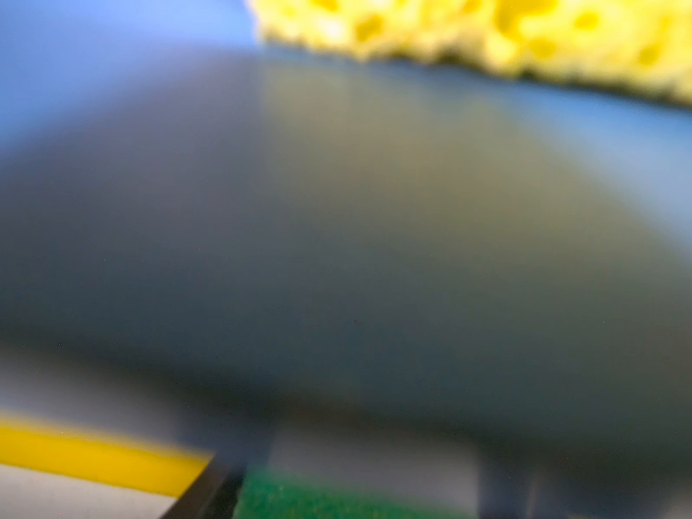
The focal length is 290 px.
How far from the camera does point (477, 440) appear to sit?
8.0 centimetres

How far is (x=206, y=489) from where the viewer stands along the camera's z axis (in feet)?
0.22

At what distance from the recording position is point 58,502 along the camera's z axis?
11.1cm

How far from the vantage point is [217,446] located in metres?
0.10

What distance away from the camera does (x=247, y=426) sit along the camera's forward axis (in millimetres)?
90

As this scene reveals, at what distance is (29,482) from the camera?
0.374 ft
